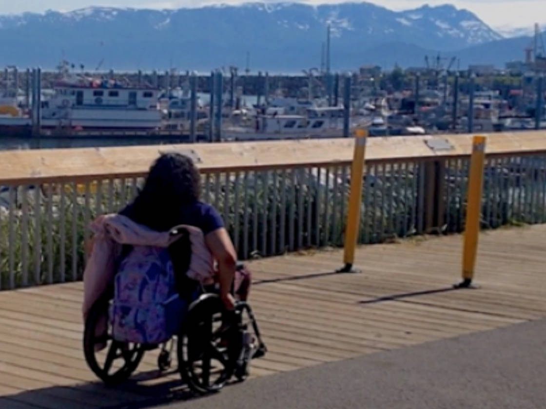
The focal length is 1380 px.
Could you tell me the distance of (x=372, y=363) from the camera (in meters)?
8.24

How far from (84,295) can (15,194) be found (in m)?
3.30

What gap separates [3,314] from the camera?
9464 mm

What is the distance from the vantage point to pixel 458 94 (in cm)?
5743

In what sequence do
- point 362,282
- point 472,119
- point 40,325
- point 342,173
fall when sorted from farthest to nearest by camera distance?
1. point 472,119
2. point 342,173
3. point 362,282
4. point 40,325

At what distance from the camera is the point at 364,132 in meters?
12.0

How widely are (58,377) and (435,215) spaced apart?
713 centimetres

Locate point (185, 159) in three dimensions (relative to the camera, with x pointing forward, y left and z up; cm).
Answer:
(744, 47, 24)

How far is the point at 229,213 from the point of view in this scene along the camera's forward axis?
12215 millimetres

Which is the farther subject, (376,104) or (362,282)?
(376,104)

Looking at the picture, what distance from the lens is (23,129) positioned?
58.4 meters

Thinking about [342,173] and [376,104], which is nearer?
[342,173]

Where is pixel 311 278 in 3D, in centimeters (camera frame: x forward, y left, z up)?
(1125, -31, -60)

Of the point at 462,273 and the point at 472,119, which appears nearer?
the point at 462,273

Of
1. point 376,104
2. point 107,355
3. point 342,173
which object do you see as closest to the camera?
point 107,355

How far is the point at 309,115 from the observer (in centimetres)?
5874

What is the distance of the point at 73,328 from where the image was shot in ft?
29.7

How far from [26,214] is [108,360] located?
335 centimetres

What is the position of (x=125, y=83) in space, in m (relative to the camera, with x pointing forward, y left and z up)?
(68.58, 7.30, 6.02)

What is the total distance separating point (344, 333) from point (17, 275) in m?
2.82

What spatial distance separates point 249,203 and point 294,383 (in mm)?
4790

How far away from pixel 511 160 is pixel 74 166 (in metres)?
5.87

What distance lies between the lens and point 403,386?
769 cm
